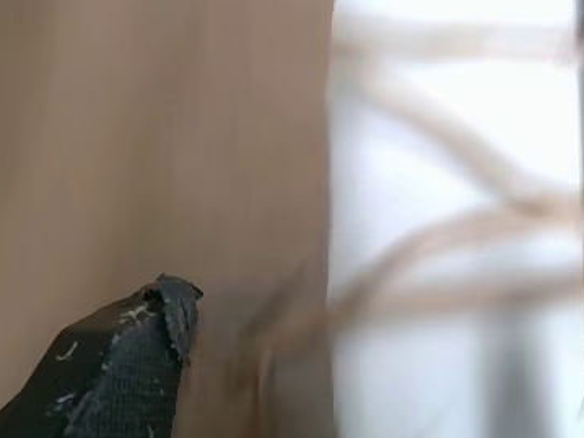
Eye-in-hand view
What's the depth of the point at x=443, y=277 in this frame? Somewhere near 0.146 metres.
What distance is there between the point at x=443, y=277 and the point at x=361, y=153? Roughly 0.036 metres.
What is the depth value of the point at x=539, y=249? 0.151 metres or so.
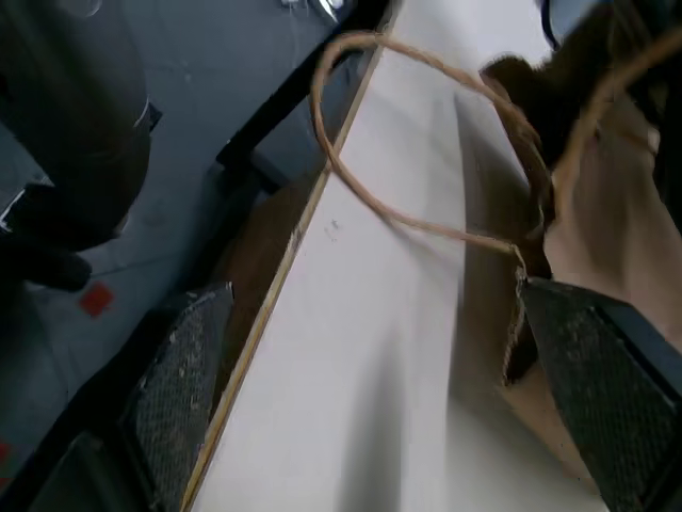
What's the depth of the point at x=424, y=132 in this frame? Somewhere near 0.219 metres.
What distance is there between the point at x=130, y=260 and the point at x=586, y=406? Roughly 0.822 metres.
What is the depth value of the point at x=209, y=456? 0.092 metres or so.
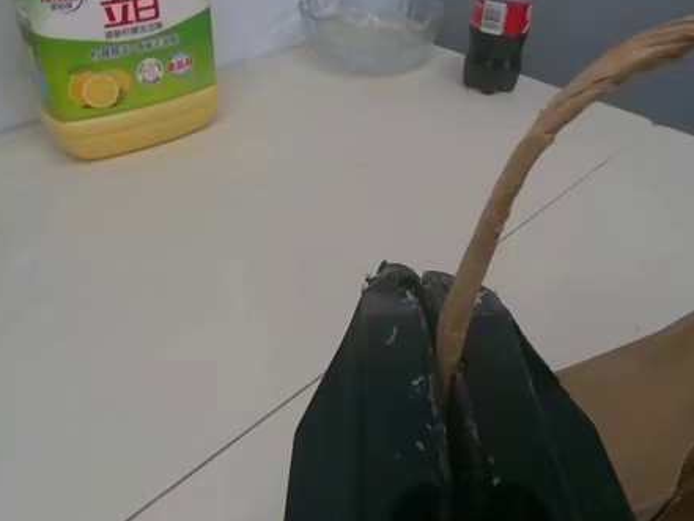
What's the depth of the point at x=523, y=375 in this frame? Somewhere near 0.065 metres.
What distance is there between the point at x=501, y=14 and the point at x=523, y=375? Roughly 0.625 metres.
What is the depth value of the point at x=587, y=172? 0.542 metres or so.
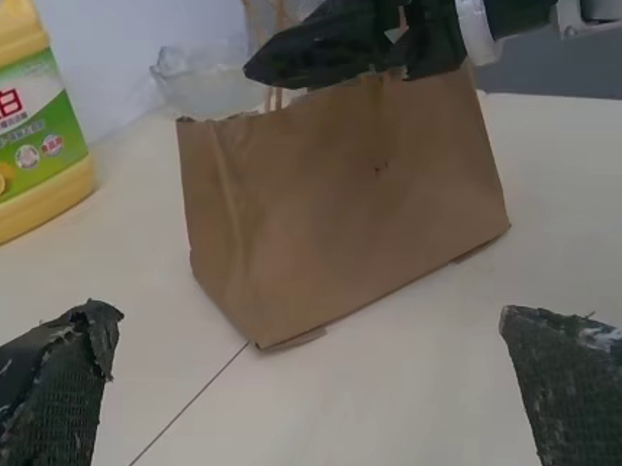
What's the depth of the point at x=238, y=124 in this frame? Somewhere near 0.343 metres.
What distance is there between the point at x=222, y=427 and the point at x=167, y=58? Roughly 0.617 metres.
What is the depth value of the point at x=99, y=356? 0.091 metres or so.
